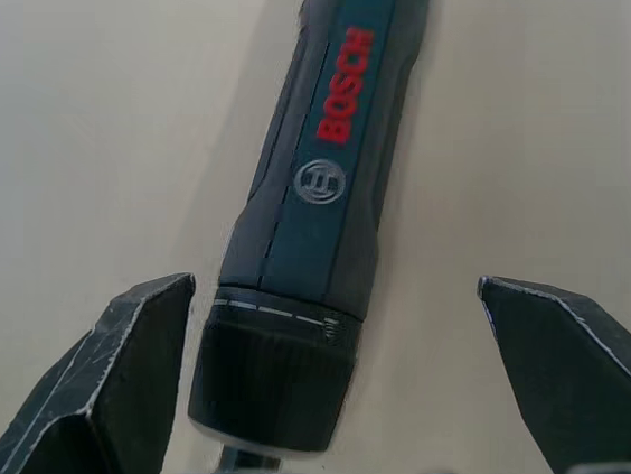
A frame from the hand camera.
**how far is it the black collar at (275,386) to the surface at (280,195)
In m, please.**
About 0.044 m, straight-line.

**Could you work out the distance between the surface at (529,363) and the surface at (415,167) (m)?**
Straight line: 0.066 m.

**For the log: distance between the surface at (283,317) and the surface at (350,290) (m)?**
It comes to 0.016 m.

**Compute the depth of the black collar at (275,386) in camera coordinates. In m, please.**
Its depth is about 0.097 m.

**When you look at this photo, can you tell me which of the two, the surface at (415,167) or the surface at (283,317), is positioned farther away from the camera that took it?**
The surface at (415,167) is further.

**What's the 3D distance the surface at (374,117) to the surface at (272,346) (m)?**
It's about 0.062 m.

**Please report the distance between the lens and the surface at (280,195). In m, please.**
That's 0.105 m.

**Would you say the surface at (374,117) or the surface at (529,363) is farther from the camera?**
It's the surface at (374,117).

